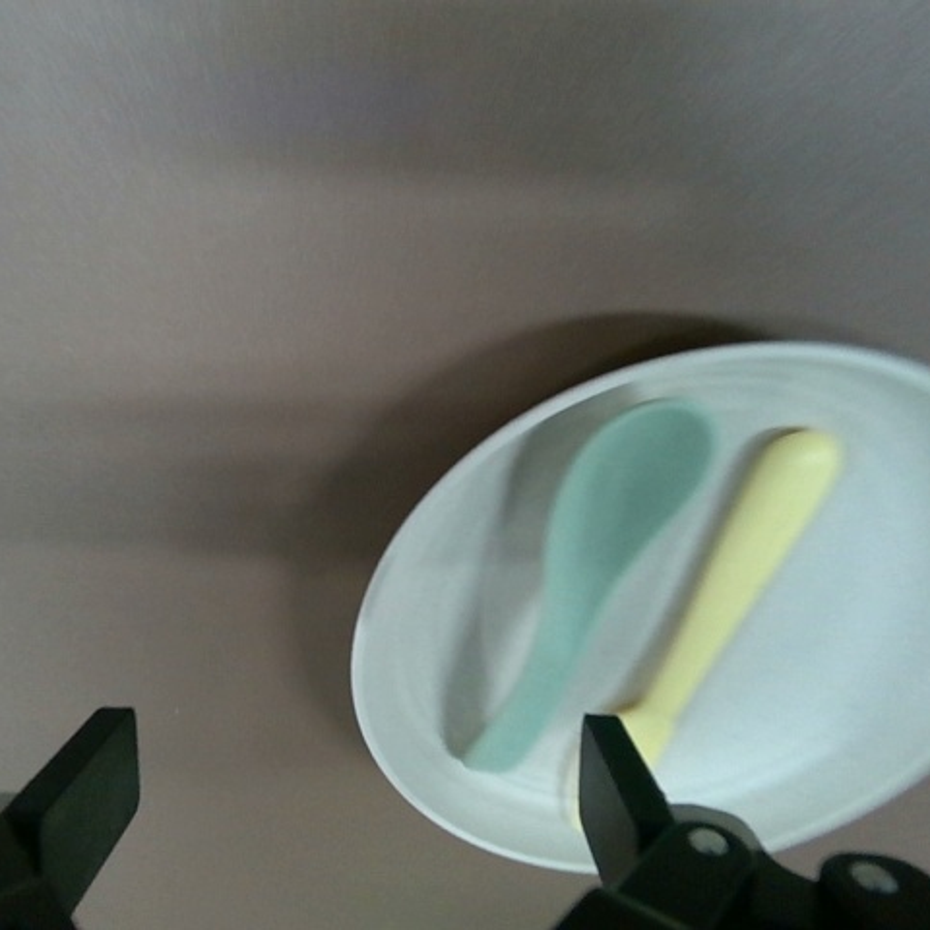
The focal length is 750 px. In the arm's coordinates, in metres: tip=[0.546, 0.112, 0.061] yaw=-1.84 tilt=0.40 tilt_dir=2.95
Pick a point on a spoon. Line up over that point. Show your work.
Spoon: at (644, 464)
Going straight down, the gripper lands at: (362, 641)
Error right in the picture: about 0.071 m
Error up in the picture: about 0.049 m
Picture right, in the arm's axes = (cos(yaw), sin(yaw)) = (cos(-1.84), sin(-1.84)) = (-0.266, -0.964)
Picture up, in the arm's axes = (-sin(yaw), cos(yaw)) = (0.964, -0.266)
Move = error right * picture right + error up * picture up = 0.071 * (-0.266, -0.964) + 0.049 * (0.964, -0.266) = (0.028, -0.081) m
New position = tip + move = (0.546, 0.112) + (0.028, -0.081) = (0.574, 0.031) m
Length of the move = sqrt(0.028^2 + (-0.081)^2) = 0.086 m
Lined up to begin with (within 0.02 m)? 0.086 >= 0.02, so no
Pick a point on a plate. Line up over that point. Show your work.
Plate: at (876, 653)
Going straight down, the gripper lands at: (362, 641)
Error right in the picture: about 0.152 m
Error up in the picture: about -0.021 m
Picture right, in the arm's axes = (cos(yaw), sin(yaw)) = (cos(-1.84), sin(-1.84)) = (-0.266, -0.964)
Picture up, in the arm's axes = (-sin(yaw), cos(yaw)) = (0.964, -0.266)
Move = error right * picture right + error up * picture up = 0.152 * (-0.266, -0.964) + (-0.021) * (0.964, -0.266) = (-0.061, -0.141) m
New position = tip + move = (0.546, 0.112) + (-0.061, -0.141) = (0.485, -0.029) m
Length of the move = sqrt((-0.061)^2 + (-0.141)^2) = 0.154 m
Lined up to begin with (within 0.02 m)? 0.154 >= 0.02, so no
